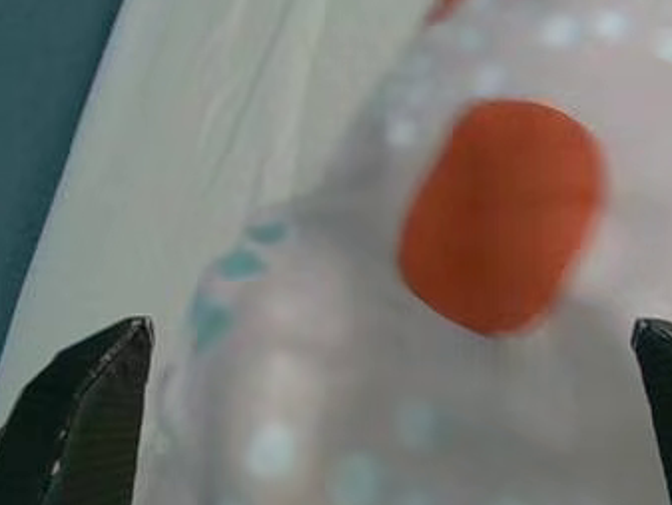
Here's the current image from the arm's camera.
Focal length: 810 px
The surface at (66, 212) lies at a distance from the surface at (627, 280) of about 38 cm.
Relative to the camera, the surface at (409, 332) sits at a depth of 18 cm.
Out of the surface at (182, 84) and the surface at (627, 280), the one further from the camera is the surface at (182, 84).
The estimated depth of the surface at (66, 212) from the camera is 46 cm.
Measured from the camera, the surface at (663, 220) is 14 cm away.
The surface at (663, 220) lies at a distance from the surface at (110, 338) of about 10 cm.
